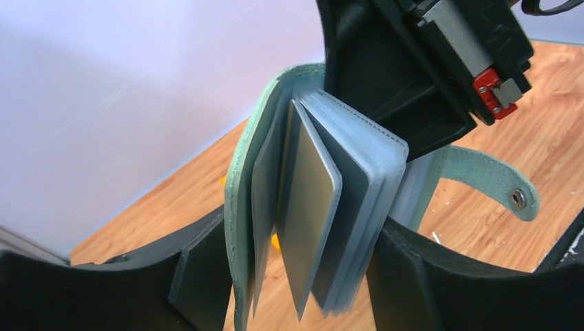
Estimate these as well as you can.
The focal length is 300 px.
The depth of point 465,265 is 7 cm.
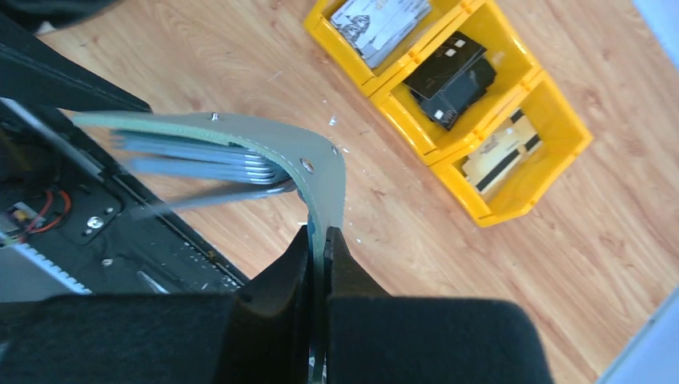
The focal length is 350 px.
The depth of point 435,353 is 3 cm.
